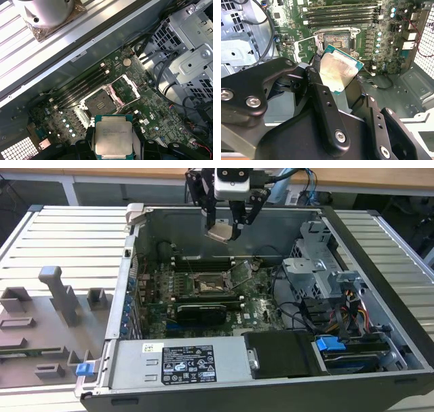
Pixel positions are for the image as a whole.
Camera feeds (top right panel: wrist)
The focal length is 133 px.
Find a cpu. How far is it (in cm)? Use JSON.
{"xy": [339, 71], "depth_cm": 14.3}
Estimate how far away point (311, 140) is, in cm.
6.1
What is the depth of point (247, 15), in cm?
28.5
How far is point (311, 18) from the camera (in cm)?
27.0
